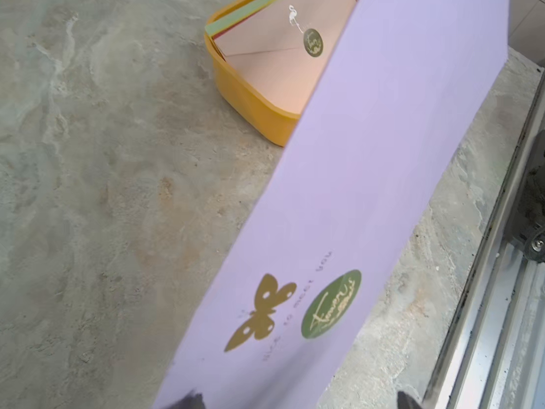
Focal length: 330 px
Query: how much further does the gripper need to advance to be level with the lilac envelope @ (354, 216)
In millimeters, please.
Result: approximately 37 millimeters
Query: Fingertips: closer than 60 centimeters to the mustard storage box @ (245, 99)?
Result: yes
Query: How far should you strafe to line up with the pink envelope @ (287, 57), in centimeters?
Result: left 1.9 centimeters
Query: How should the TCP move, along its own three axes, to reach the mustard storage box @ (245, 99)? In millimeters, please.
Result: left 61 millimeters, then up 34 millimeters, then forward 296 millimeters
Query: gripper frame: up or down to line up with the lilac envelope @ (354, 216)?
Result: up
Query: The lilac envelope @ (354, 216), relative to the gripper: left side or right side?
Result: right
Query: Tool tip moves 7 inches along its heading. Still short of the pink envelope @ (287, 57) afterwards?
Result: yes
